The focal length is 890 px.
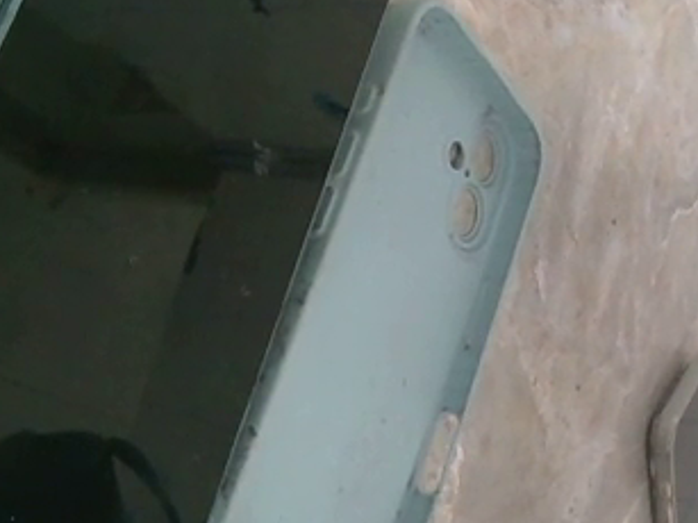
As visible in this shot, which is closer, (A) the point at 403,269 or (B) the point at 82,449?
(B) the point at 82,449

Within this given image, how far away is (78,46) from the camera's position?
0.471 feet

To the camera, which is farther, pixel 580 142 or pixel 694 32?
pixel 694 32

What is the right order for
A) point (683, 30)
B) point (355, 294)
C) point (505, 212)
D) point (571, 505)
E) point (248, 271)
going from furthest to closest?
point (683, 30) → point (571, 505) → point (505, 212) → point (355, 294) → point (248, 271)

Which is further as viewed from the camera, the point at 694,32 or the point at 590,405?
the point at 694,32

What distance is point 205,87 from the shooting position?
0.533ft

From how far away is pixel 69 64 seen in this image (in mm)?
143

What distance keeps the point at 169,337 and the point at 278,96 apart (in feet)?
0.164

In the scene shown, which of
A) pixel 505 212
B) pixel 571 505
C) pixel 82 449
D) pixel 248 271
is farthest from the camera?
pixel 571 505

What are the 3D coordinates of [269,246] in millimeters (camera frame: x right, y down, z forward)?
(-15, -3, 178)

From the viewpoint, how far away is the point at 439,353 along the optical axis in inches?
9.46

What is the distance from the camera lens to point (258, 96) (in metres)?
0.172

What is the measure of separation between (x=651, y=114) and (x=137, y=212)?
0.871 feet

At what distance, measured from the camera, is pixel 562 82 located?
0.292 metres

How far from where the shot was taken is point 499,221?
0.848 feet

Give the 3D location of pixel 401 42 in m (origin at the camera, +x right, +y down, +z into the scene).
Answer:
(0.013, -0.050, 0.208)

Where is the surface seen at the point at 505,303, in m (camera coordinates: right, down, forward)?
(0.049, 0.013, 0.275)

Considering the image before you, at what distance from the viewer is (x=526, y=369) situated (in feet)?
0.951

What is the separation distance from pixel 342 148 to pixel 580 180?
0.463ft

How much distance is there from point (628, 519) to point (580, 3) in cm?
22.5

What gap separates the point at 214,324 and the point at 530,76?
14.9cm

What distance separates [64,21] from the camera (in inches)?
5.58

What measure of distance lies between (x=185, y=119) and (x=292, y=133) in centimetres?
2.6
